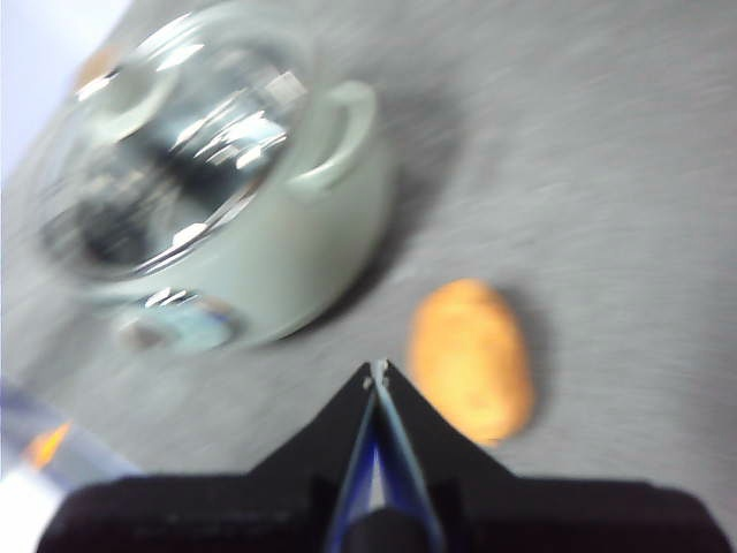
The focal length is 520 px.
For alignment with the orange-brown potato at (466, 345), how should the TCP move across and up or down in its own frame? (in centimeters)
right by 5.1 cm and down by 7.0 cm
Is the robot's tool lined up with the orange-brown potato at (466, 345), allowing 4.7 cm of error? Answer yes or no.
no
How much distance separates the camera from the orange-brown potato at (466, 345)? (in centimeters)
roughly 29.2 cm
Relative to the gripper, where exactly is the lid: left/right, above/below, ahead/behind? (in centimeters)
left by 17.6 cm, up by 1.6 cm and forward by 33.9 cm
